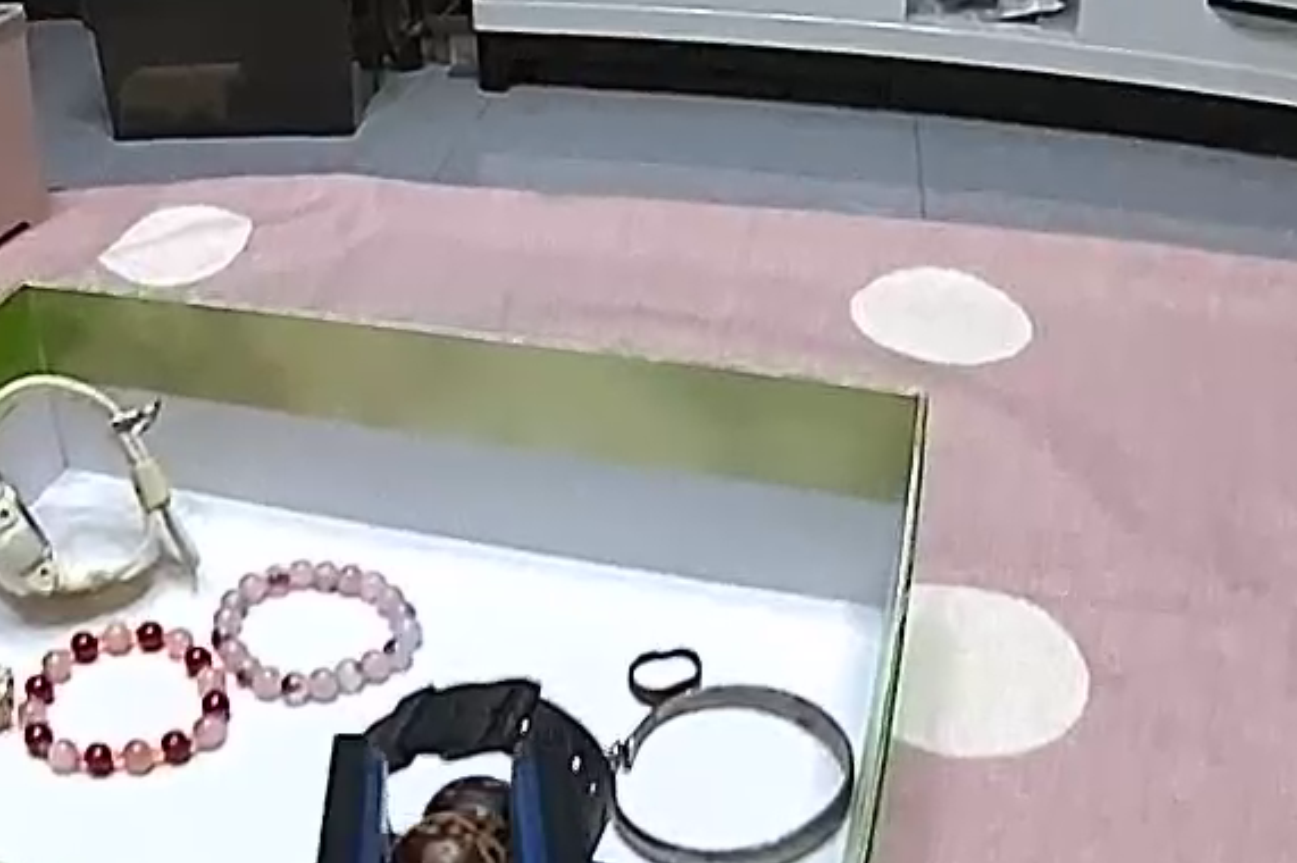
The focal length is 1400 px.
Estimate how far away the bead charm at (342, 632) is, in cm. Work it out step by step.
Real span: about 5.7 cm
Edges: (214, 632), (419, 632)
Span in the image = 419 - 214 = 205 px
Distance from the camera = focal length * real span / span in the image = 1400 * 5.7 / 205 = 38.9 cm
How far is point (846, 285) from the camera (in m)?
0.546
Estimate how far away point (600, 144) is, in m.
1.813
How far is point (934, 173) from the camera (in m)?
1.708
